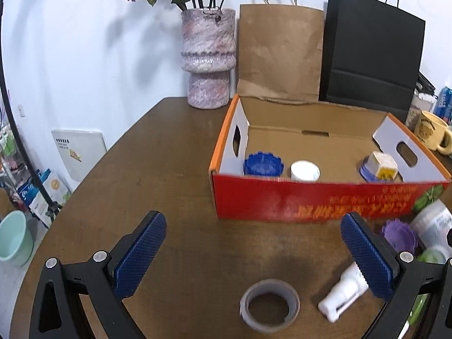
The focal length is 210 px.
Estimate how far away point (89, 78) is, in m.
0.540
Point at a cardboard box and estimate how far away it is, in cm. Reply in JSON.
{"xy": [333, 136], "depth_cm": 40.4}
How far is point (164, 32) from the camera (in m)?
0.474
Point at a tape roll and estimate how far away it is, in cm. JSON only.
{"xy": [279, 288], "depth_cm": 14.3}
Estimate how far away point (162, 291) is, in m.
0.145
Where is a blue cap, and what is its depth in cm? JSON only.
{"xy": [260, 163], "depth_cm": 28.3}
